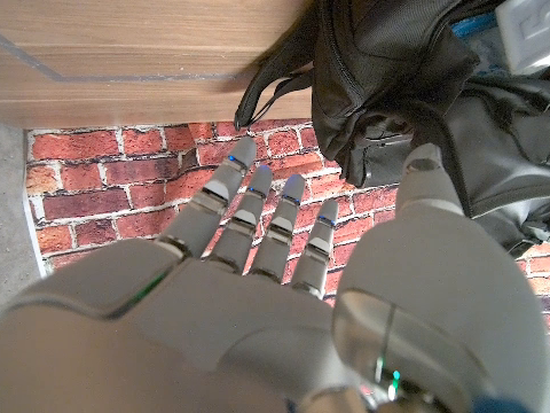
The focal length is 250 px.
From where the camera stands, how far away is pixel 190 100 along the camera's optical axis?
21.27 inches

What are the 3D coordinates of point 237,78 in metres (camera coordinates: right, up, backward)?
(-0.063, 0.206, -0.461)

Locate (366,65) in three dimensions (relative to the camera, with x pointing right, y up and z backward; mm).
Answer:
(76, 107, -208)

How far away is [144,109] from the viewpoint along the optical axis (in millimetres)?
577

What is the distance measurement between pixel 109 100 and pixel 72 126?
216 millimetres

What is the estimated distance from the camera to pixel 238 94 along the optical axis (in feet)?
1.739

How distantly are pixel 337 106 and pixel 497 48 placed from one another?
0.550ft

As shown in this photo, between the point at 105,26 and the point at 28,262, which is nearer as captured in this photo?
the point at 105,26

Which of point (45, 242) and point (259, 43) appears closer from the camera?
point (259, 43)

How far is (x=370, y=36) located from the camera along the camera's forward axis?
18.4 cm

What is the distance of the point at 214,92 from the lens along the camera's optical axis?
513mm

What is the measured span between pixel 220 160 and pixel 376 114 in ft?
1.628

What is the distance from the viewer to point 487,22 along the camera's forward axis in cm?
22.5

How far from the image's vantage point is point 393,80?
0.214 meters

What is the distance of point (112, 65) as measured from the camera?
1.313 feet

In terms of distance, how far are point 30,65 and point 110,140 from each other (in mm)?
308

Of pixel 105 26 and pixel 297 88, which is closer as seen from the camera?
pixel 105 26

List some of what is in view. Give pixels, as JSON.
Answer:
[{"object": "backpack", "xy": [464, 137]}]
